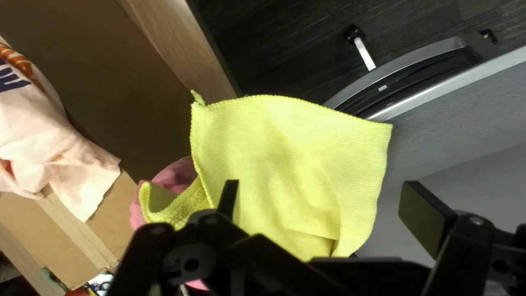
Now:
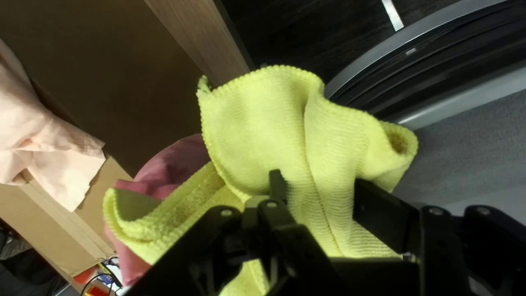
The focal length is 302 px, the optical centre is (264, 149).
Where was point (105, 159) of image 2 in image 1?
[120, 173]
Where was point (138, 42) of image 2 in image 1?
[147, 79]
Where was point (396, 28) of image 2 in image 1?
[369, 69]
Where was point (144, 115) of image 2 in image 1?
[151, 139]
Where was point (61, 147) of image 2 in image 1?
[87, 161]
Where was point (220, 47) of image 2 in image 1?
[216, 84]
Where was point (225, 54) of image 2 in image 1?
[220, 90]
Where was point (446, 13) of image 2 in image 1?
[404, 59]
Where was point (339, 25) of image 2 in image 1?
[321, 66]
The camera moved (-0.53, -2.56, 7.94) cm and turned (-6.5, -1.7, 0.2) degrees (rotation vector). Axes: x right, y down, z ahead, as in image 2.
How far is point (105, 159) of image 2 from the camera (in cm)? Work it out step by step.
Match in image 1: (120, 173)
Lens distortion: small
Without the rotation = (120, 173) rotated by (6.5, 1.7, -0.2) degrees = (131, 139)
Parallax in x = 131 - 105 = 26 px
Pixels from centre = 131 - 264 = -133 px
Depth = (focal length * move right - pixels from centre * move ahead) / parallax = (302 * (-0.53) - (-133) * 7.94) / 26 = (-160.06 - (-1056.02)) / 26 = 895.96 / 26 = 34.5 cm
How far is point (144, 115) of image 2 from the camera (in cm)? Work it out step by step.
Match in image 1: (151, 139)
Lens distortion: small
Without the rotation = (151, 139) rotated by (6.5, 1.7, -0.2) degrees = (160, 105)
Parallax in x = 160 - 144 = 16 px
Pixels from centre = 160 - 264 = -104 px
Depth = (focal length * move right - pixels from centre * move ahead) / parallax = (302 * (-0.53) - (-104) * 7.94) / 16 = (-160.06 - (-825.76)) / 16 = 665.7 / 16 = 41.6 cm
